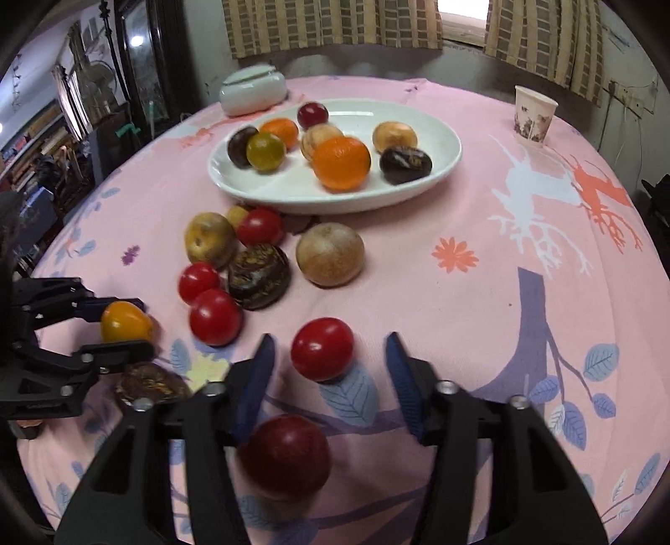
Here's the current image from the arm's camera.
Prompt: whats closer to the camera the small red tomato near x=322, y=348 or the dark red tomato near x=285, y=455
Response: The dark red tomato.

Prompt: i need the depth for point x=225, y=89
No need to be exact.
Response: 370 mm.

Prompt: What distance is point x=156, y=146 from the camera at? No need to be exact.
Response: 373 mm.

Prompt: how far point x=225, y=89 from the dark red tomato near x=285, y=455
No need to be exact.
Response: 547 mm.

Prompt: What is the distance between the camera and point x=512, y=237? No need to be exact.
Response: 166 mm.

